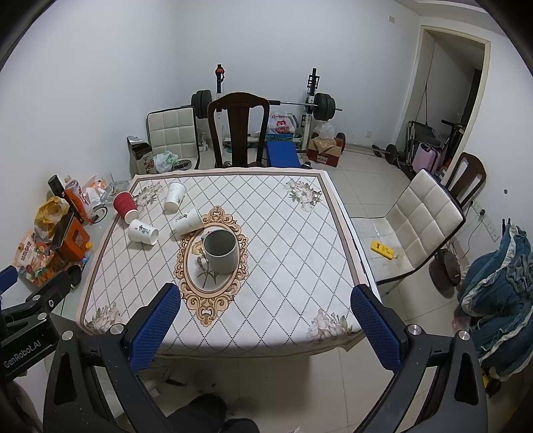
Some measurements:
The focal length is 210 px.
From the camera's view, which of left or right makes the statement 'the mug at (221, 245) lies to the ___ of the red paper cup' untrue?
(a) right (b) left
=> b
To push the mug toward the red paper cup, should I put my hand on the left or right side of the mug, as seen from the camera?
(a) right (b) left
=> a
